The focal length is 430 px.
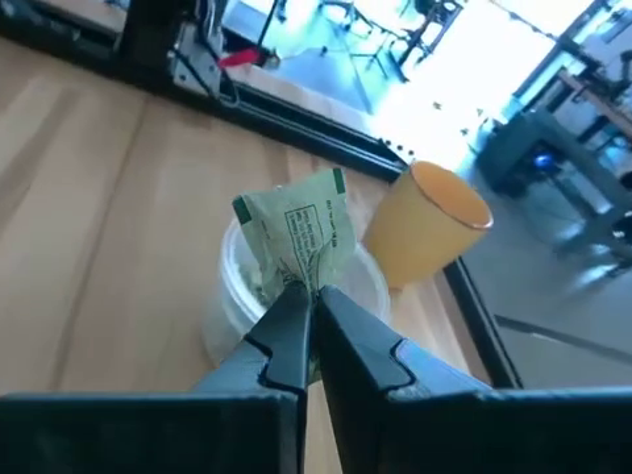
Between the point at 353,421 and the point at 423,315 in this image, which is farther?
the point at 423,315

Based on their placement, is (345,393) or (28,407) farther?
(345,393)

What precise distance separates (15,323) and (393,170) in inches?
17.78

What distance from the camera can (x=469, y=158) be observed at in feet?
11.517

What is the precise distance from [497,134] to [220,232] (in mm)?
3428

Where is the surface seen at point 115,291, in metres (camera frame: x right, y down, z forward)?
(-0.131, 0.036, 0.269)

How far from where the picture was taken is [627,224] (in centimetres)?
311.7

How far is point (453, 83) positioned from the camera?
14.436ft

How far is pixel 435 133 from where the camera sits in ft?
11.716

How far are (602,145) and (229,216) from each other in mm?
3902

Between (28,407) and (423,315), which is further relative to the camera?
(423,315)

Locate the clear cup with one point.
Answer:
(428, 216)

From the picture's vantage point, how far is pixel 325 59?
3540mm

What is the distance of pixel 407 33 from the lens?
13.878ft

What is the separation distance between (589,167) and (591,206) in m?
0.275

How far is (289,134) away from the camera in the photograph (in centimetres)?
50.7

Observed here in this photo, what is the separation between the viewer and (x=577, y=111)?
3520mm

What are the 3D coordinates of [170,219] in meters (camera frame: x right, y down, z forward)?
(-0.117, -0.014, 0.337)
